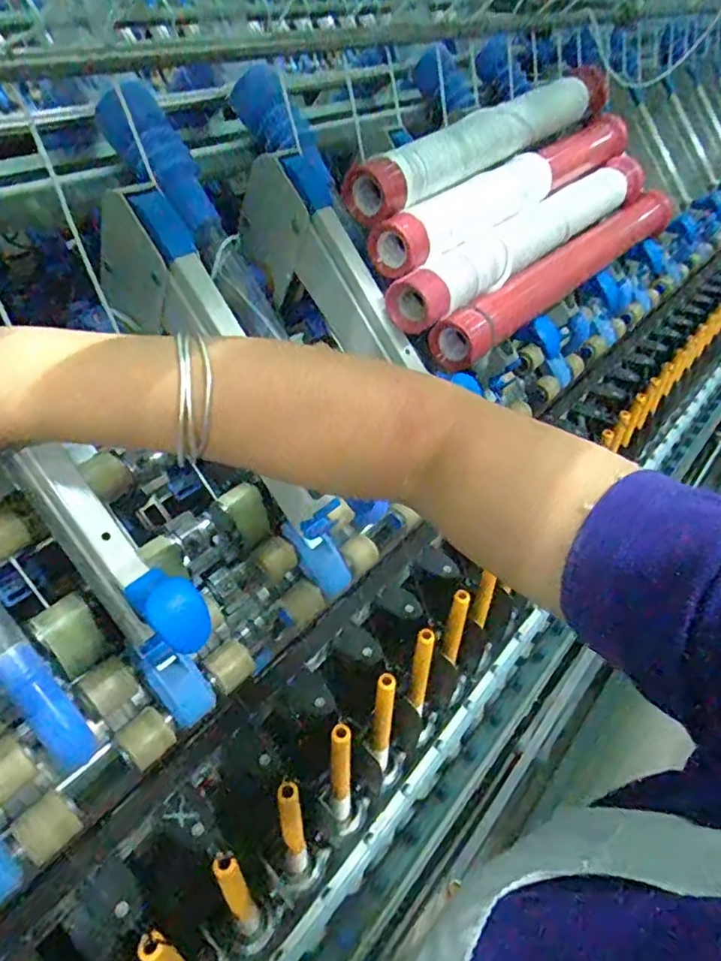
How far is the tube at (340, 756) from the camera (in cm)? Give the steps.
Edges: (341, 723), (340, 798)
True span ≈ 7.6 cm
Span in the image = sqrt((341 - 340)^2 + (798 - 723)^2) = 75 px
Focal length ≈ 580 px
Depth = focal length * true span / span in the image = 580 * 7.6 / 75 = 58.8 cm
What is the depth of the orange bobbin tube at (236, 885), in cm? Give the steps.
Edges: (220, 855), (247, 920)
True span ≈ 6.3 cm
Span in the image = sqrt((247 - 220)^2 + (920 - 855)^2) = 70 px
Depth = focal length * true span / span in the image = 580 * 6.3 / 70 = 52.2 cm
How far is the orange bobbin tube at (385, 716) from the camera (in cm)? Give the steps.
Edges: (392, 674), (381, 771)
True span ≈ 10.7 cm
Span in the image = sqrt((392 - 381)^2 + (771 - 674)^2) = 98 px
Depth = focal length * true span / span in the image = 580 * 10.7 / 98 = 63.3 cm
